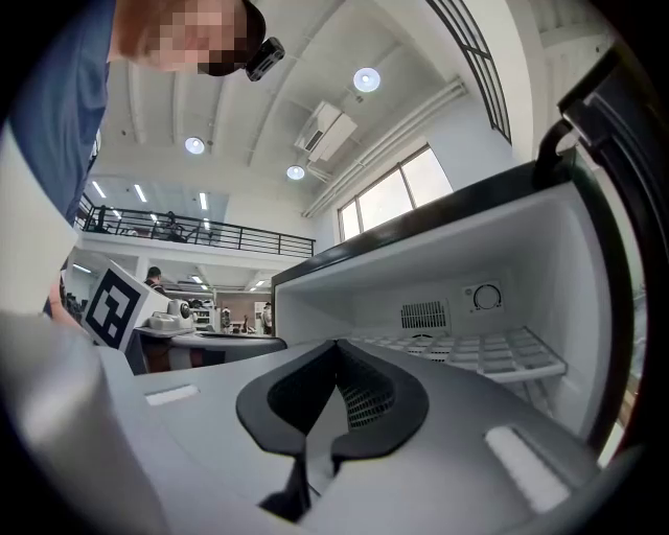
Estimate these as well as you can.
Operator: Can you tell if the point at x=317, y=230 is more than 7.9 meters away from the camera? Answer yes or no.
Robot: no
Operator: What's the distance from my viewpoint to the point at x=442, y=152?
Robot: 2.36 meters.
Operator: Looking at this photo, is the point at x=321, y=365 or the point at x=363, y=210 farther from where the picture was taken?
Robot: I'd go with the point at x=363, y=210.
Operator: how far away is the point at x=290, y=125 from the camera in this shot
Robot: The depth is 3.20 meters.
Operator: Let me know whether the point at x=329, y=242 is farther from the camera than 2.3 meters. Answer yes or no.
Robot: yes
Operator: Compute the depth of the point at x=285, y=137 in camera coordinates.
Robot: It's roughly 3.51 meters from the lens.
